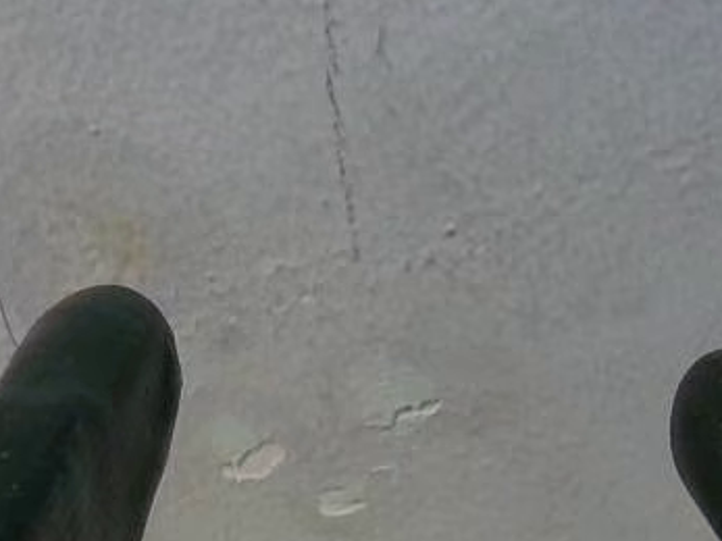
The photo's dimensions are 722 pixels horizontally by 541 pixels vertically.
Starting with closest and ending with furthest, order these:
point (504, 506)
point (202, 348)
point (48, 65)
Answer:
1. point (48, 65)
2. point (202, 348)
3. point (504, 506)

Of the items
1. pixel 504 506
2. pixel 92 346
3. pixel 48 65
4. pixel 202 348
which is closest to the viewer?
pixel 92 346

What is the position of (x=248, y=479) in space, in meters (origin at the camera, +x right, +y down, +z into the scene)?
(-0.029, 0.052, 0.211)

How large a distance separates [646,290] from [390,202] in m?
0.066

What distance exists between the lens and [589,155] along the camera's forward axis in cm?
18.1

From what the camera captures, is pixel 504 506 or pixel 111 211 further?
pixel 504 506

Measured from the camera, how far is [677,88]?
0.578 feet

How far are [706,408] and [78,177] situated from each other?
0.426ft

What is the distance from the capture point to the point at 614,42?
171mm

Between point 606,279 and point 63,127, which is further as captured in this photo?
point 606,279

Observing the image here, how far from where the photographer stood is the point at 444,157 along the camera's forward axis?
0.586 ft

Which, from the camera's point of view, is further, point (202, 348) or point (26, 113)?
point (202, 348)

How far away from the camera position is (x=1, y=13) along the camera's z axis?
6.26 inches

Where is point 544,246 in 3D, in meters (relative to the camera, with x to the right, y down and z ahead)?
(0.041, -0.006, 0.189)

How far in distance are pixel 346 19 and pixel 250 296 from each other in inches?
2.48

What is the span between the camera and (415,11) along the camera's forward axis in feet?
0.543

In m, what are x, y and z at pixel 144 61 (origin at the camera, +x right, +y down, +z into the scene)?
(-0.042, -0.041, 0.165)

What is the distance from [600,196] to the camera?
0.185 m

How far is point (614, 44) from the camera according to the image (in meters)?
0.171

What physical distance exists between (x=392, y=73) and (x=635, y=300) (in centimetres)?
8.0

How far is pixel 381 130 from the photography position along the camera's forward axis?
0.175 metres

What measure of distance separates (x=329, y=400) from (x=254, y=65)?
0.081 meters

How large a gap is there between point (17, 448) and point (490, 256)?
13.5cm
